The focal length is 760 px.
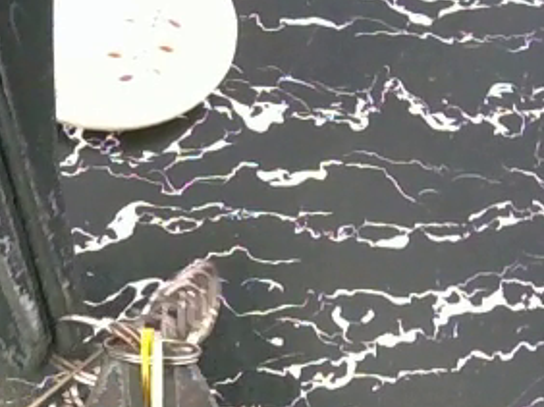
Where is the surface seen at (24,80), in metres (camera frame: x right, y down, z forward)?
(-0.043, -0.022, 0.129)

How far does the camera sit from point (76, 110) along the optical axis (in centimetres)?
50.0

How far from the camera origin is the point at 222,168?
525mm

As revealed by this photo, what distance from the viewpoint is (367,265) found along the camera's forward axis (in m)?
0.53

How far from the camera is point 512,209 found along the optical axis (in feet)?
1.96

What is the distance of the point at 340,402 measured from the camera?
0.47 meters

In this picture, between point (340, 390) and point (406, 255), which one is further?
point (406, 255)

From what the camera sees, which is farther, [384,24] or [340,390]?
[384,24]

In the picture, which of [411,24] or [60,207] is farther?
[411,24]

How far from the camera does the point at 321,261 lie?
0.51 m

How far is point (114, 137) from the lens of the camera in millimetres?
508

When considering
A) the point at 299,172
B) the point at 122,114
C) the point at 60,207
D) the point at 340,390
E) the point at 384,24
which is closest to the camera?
the point at 60,207

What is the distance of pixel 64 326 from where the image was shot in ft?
0.47

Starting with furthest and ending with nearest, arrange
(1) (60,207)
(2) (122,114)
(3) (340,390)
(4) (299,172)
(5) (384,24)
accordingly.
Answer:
(5) (384,24), (4) (299,172), (2) (122,114), (3) (340,390), (1) (60,207)

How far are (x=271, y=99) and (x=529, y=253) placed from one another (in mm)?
219

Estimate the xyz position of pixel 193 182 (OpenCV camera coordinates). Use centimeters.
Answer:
(-5.4, -1.4, 51.2)

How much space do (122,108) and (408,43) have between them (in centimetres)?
26.1

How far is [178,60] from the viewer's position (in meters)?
0.55

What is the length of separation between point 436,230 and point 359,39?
17.4 centimetres

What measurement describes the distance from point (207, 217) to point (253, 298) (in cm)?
6.3

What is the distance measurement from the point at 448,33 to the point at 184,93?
0.26 metres

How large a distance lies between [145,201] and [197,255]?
50mm

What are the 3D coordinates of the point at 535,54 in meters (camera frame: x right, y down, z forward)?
(0.222, -0.126, 0.698)
